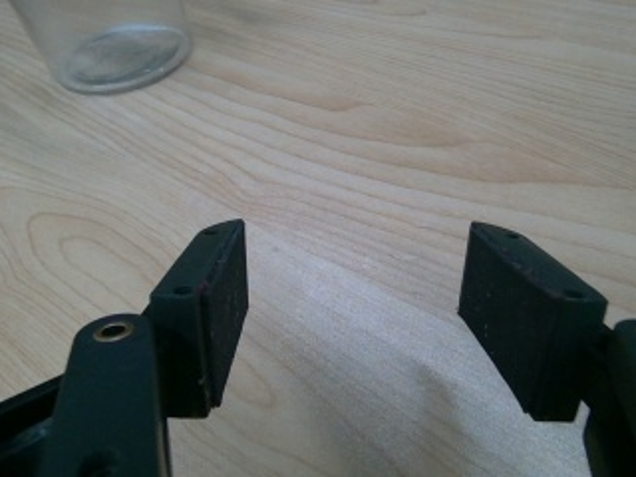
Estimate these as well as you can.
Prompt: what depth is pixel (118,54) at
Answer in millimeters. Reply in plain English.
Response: That's 207 mm.

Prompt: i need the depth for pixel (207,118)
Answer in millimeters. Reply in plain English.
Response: Close to 202 mm.

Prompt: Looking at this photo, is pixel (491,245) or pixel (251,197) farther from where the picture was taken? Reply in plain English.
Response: Pixel (251,197), it's more distant.

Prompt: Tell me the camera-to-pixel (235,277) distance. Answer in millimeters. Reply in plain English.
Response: The depth is 90 mm.

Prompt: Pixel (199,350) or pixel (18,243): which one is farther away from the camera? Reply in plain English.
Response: Pixel (18,243) is further away.

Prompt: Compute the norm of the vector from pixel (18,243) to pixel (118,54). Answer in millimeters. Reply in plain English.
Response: About 103 mm, straight-line.

